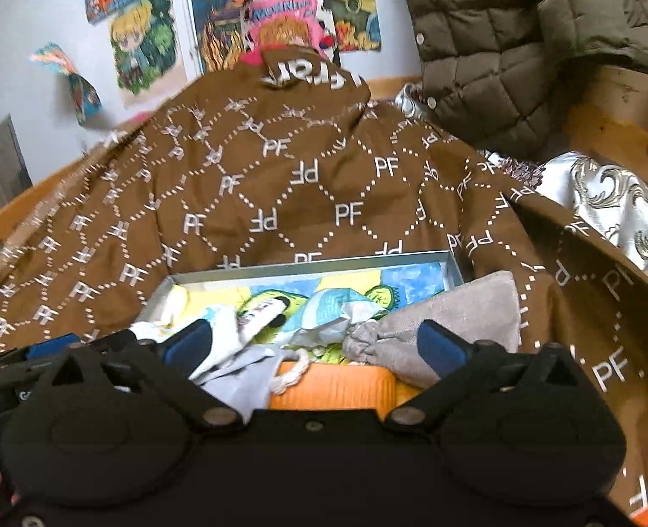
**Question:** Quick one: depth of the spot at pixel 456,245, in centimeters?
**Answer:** about 33.6 cm

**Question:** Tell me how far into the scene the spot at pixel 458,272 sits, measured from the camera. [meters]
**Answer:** about 0.307 m

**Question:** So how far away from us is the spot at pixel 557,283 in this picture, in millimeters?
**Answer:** about 232 mm

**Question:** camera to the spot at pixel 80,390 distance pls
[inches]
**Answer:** about 2.1 in

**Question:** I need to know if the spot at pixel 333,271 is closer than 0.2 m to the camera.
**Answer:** no

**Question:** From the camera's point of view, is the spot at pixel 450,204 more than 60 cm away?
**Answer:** no

